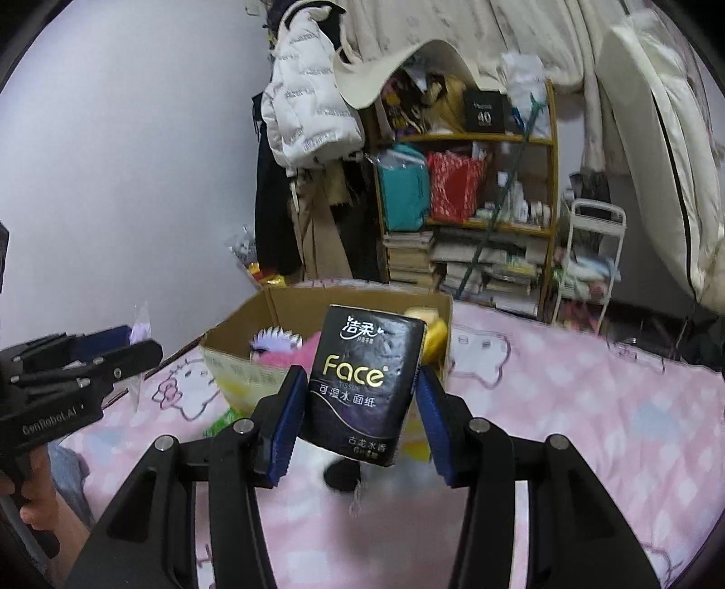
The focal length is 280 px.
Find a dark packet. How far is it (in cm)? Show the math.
Position in the image: (366, 364)
Opposite edges: (311, 370), (412, 395)
Apparent size = √((412 − 311)² + (395 − 370)²) = 104 px
Real size ≈ 4.4 cm
Distance from the camera = focal length × real size ÷ apparent size = 280 × 4.4 ÷ 104 = 11.8 cm
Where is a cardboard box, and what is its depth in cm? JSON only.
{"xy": [293, 309], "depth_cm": 37.4}
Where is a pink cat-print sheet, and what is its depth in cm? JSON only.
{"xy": [555, 389], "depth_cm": 28.3}
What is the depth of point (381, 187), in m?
1.014
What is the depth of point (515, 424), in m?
0.256
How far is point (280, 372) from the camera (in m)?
0.218
